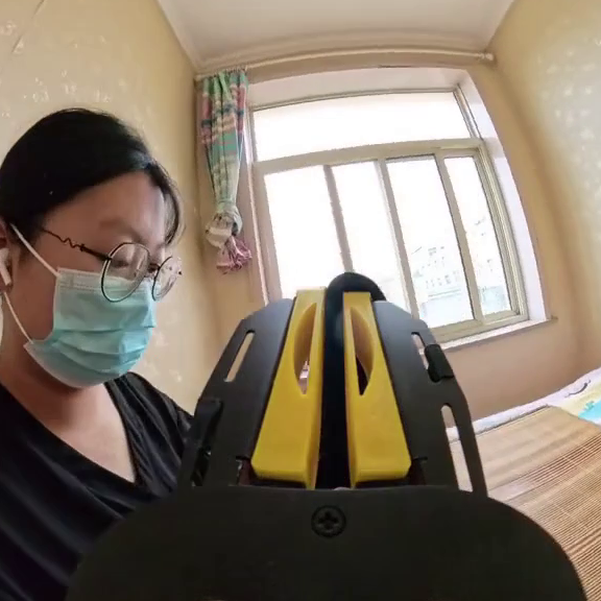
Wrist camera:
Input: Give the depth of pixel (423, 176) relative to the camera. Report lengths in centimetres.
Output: around 183.8 centimetres
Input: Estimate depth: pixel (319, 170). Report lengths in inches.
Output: around 74.8 inches
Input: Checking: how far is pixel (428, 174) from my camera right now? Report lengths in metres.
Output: around 1.835 metres
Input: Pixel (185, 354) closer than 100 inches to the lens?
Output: yes
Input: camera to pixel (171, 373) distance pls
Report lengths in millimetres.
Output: around 1216 millimetres
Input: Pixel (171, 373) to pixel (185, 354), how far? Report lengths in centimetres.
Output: around 14.4 centimetres
